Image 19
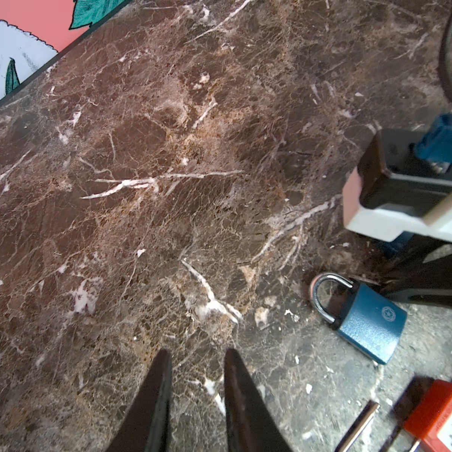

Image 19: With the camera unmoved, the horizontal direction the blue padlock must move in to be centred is left.
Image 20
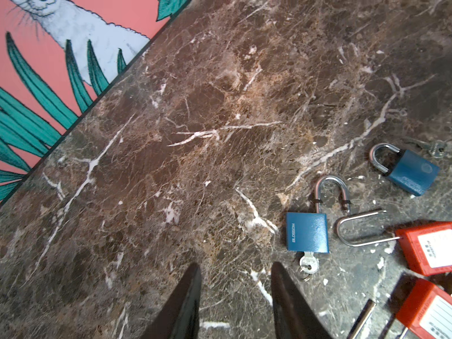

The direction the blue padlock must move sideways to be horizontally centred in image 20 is left.
